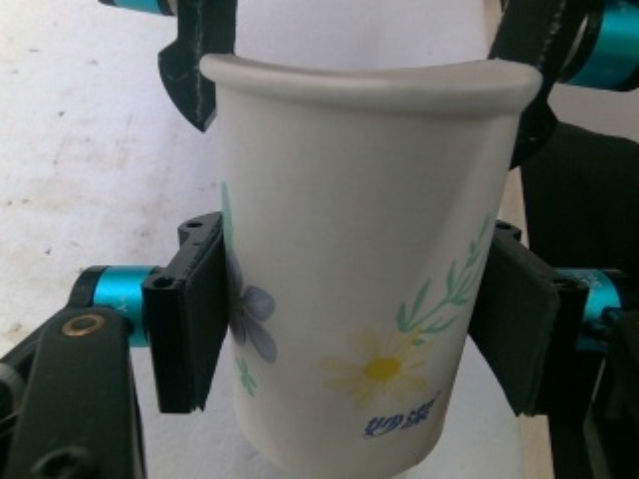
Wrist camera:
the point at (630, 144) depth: 32.0 centimeters
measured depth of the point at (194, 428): 14.7 centimeters
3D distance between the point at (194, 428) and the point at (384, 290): 11.2 centimeters
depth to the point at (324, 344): 7.1 centimeters
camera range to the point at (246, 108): 6.0 centimeters
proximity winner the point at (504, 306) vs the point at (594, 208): the point at (504, 306)
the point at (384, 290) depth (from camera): 6.6 centimeters
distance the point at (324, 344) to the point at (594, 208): 28.9 centimeters
